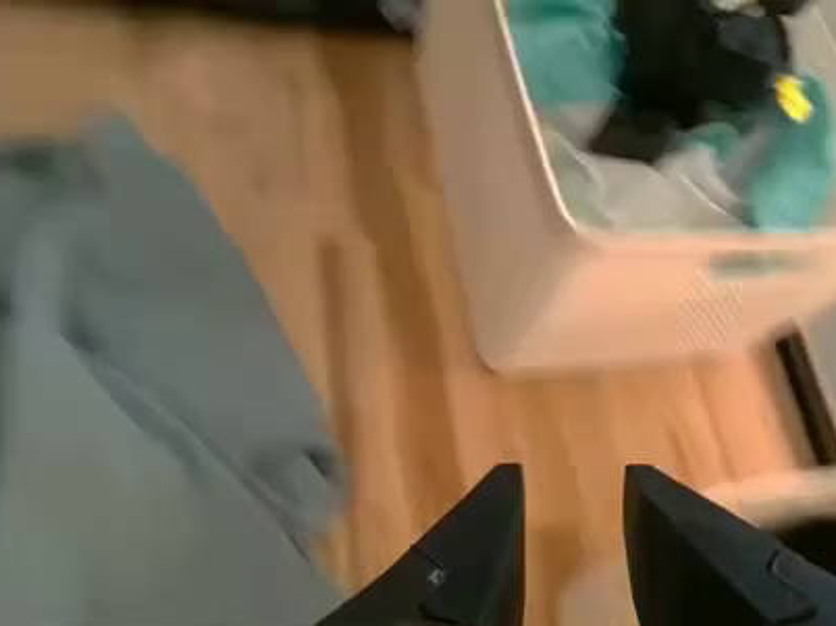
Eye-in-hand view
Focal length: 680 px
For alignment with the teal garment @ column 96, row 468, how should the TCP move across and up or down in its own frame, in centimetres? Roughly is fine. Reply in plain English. Move the gripper 25 centimeters to the left and 12 centimeters down.
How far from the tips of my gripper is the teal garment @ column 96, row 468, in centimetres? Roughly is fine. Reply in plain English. roughly 36 centimeters
